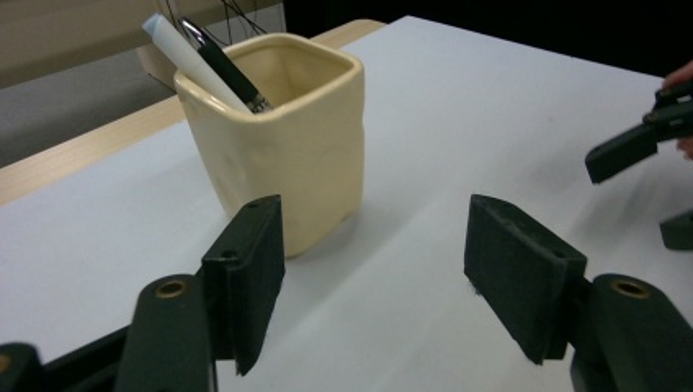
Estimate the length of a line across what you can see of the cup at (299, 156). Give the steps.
Real span ~ 13.1 cm
Opposite edges: (252, 37), (330, 231)
Span in pixels = sqrt((330 - 252)**2 + (231 - 37)**2) = 209 px
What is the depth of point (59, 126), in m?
1.66
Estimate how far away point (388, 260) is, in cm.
23.6
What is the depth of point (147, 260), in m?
0.24
